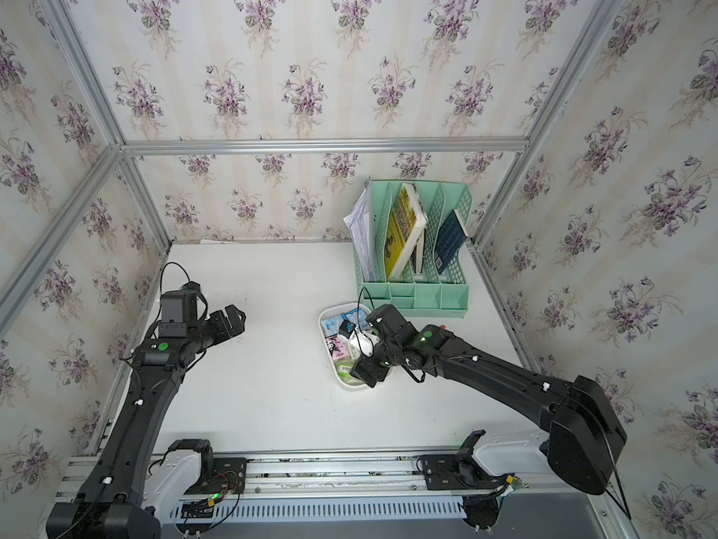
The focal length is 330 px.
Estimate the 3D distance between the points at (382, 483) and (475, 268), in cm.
76.9
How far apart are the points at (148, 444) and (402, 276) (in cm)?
88.1
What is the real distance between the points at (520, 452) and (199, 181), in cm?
106.7
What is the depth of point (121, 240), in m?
1.011
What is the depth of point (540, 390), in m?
0.456
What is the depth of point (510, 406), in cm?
49.0
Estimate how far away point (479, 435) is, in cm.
67.1
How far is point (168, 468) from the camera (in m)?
0.573
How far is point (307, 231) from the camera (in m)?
1.238
